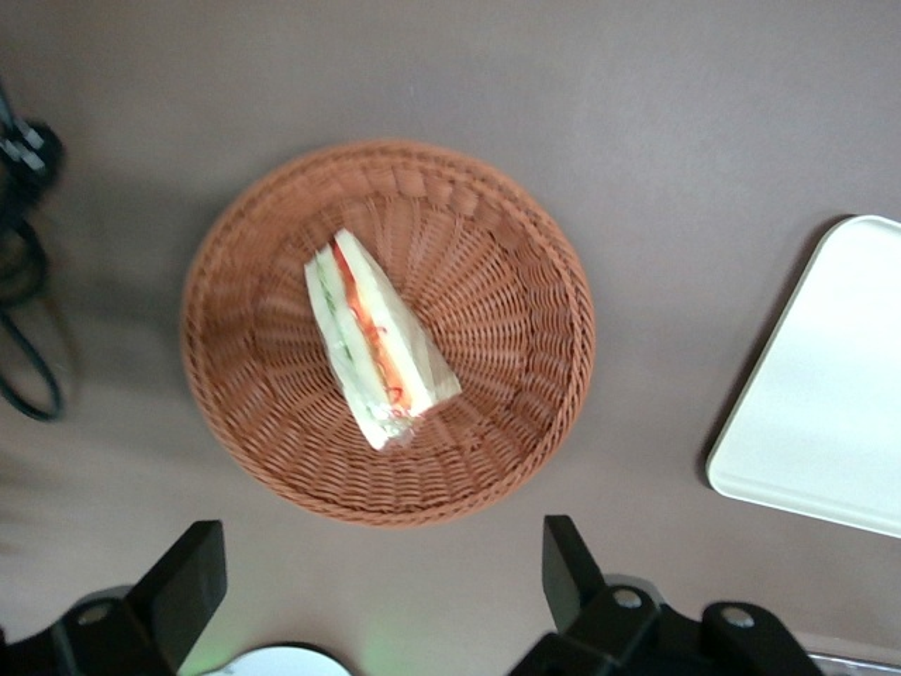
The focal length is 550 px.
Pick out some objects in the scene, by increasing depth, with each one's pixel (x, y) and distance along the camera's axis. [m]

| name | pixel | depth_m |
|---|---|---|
| wrapped sandwich | [387, 369] | 0.337 |
| brown wicker basket | [501, 292] | 0.419 |
| white tray | [814, 430] | 0.492 |

